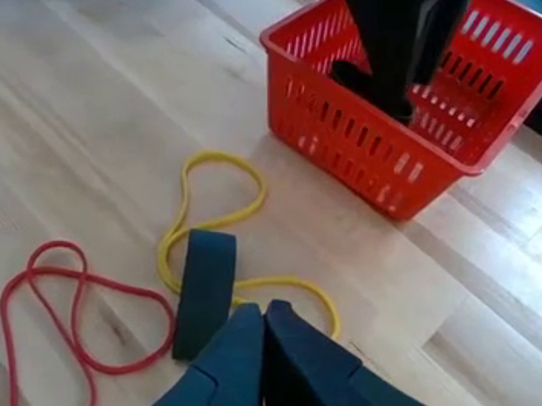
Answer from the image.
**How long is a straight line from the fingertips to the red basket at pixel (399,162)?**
Around 13.7 cm, I'd say.

